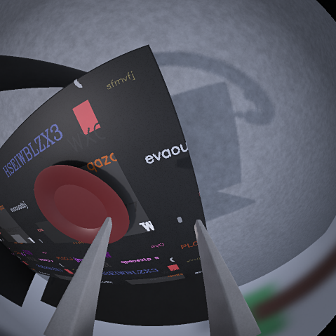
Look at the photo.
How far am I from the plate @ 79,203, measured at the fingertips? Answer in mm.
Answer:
169 mm
